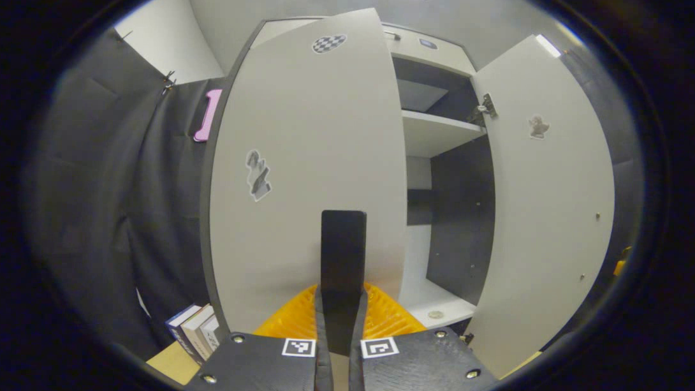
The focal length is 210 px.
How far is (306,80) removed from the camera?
7.55 inches

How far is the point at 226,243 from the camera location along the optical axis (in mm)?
172

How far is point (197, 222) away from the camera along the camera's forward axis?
646mm

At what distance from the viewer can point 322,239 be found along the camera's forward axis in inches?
5.41

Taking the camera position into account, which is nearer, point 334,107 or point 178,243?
point 334,107

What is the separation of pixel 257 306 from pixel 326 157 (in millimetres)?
183

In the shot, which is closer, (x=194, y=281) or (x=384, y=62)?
(x=384, y=62)

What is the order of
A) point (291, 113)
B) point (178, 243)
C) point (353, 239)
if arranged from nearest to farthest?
point (353, 239) → point (291, 113) → point (178, 243)

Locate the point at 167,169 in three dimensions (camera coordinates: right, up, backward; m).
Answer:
(-0.752, 0.117, -0.599)

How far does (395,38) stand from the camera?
240 millimetres

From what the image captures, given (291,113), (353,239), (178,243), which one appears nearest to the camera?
(353,239)

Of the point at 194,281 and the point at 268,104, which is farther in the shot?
the point at 194,281

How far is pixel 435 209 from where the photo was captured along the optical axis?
48.3 cm

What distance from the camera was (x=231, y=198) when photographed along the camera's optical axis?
0.176 meters

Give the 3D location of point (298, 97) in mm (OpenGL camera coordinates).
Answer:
(-51, 118, -189)

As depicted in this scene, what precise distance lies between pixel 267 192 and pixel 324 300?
11.7cm

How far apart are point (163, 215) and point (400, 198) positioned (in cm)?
89.5

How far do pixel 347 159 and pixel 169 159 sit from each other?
0.869 metres

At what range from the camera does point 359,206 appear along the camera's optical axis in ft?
0.587

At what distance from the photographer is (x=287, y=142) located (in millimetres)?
183

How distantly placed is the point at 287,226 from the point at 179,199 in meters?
0.763

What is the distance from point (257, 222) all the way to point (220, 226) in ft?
0.140

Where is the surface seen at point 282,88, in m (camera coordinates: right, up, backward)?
(-0.071, 0.134, -0.190)
